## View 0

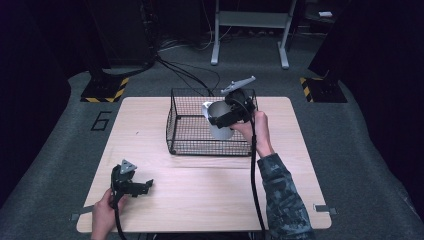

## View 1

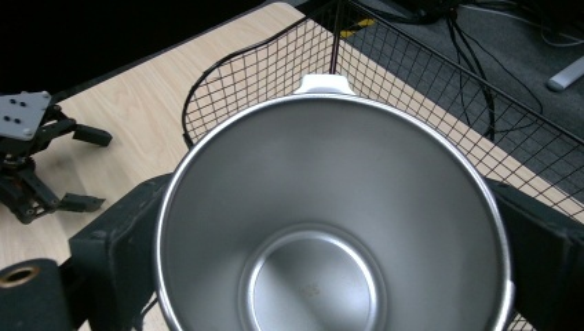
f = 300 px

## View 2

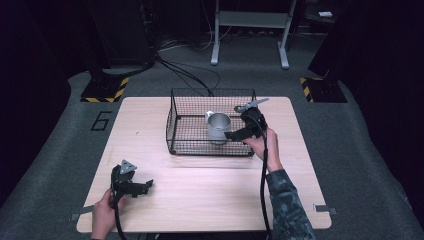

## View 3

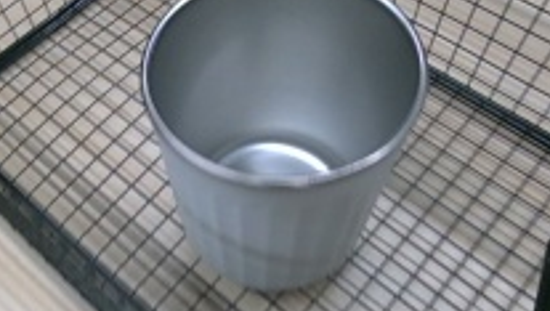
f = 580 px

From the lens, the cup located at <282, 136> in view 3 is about 11.1 inches away.
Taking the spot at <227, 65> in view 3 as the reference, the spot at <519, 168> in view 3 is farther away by 1.8 inches.
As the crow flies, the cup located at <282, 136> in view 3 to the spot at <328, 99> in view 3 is 1.2 inches.
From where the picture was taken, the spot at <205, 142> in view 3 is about 10.4 inches away.
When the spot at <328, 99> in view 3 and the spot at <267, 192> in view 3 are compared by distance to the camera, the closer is the spot at <267, 192> in view 3.
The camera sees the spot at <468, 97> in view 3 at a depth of 12.4 inches.
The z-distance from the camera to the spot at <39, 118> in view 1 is 11.4 inches.
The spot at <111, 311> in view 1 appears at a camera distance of 2.3 inches.
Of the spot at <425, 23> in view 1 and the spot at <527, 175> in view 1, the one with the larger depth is the spot at <425, 23> in view 1.
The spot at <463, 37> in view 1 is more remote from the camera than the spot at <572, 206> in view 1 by 45.6 inches.
